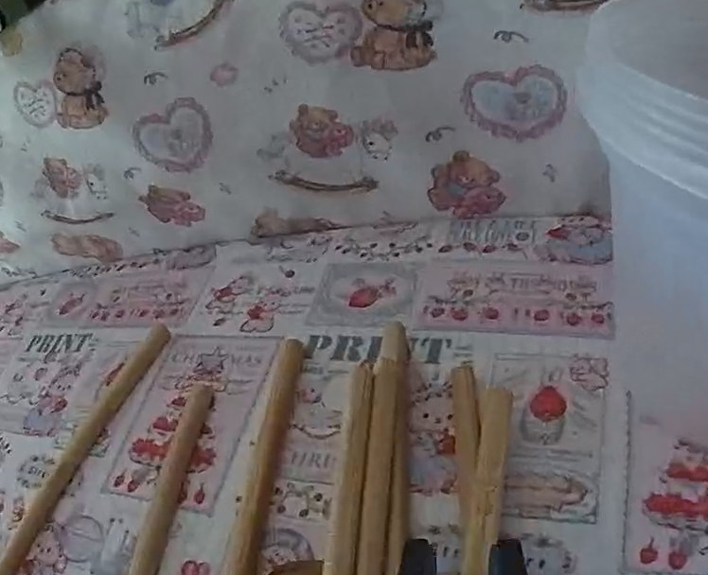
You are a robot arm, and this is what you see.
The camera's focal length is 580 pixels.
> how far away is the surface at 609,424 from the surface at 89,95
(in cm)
about 23.5 cm
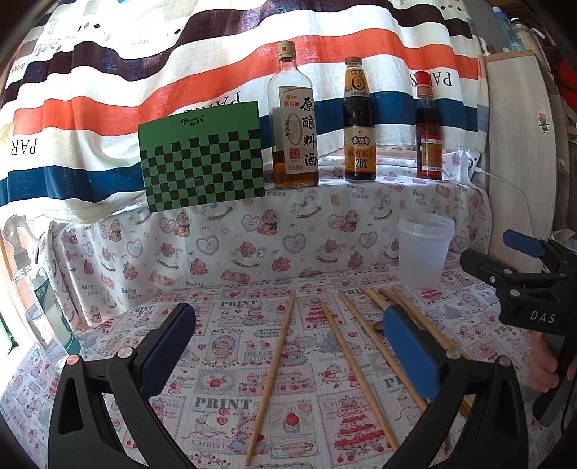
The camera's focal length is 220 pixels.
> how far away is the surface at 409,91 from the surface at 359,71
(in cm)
about 11.2 cm
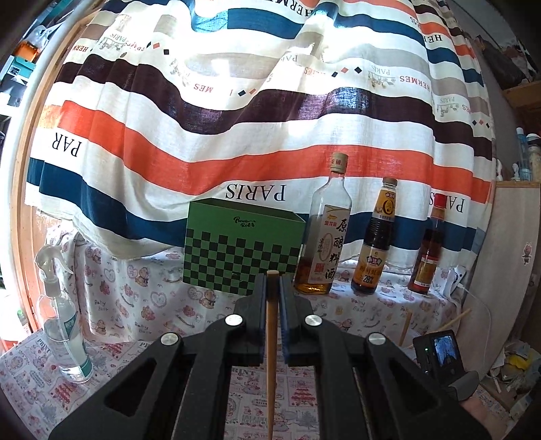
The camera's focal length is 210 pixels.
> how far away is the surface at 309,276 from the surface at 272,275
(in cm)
about 25.1 cm
